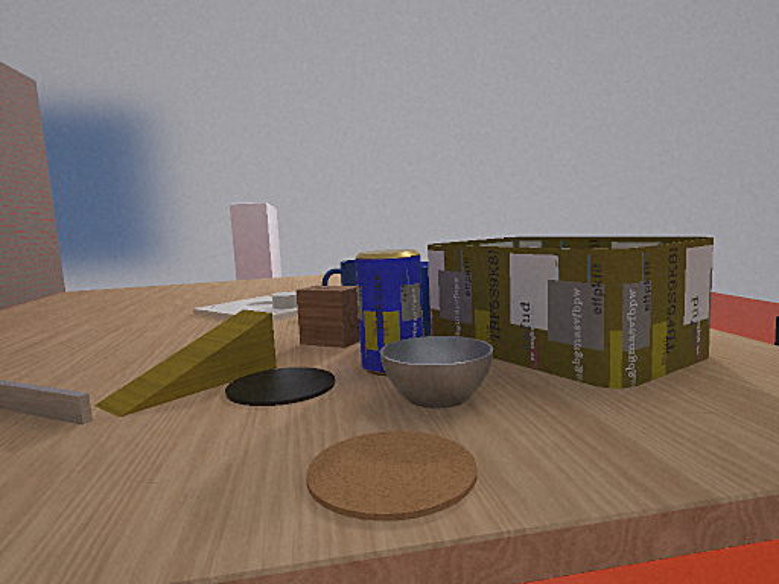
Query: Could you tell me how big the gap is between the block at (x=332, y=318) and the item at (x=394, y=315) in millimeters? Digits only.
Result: 77
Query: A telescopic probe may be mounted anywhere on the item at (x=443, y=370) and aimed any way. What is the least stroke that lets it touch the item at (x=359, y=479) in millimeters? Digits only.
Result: 43
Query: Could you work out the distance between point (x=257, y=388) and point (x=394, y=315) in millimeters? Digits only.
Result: 146
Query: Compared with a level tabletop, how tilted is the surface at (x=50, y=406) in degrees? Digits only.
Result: 90
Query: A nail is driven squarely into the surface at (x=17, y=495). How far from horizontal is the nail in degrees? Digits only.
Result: 90
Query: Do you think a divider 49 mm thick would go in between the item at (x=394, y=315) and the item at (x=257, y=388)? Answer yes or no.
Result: No
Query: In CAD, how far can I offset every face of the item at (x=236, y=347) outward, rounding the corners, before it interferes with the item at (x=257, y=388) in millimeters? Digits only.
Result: 6
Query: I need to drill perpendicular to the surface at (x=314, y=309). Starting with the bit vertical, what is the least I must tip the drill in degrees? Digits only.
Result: 90
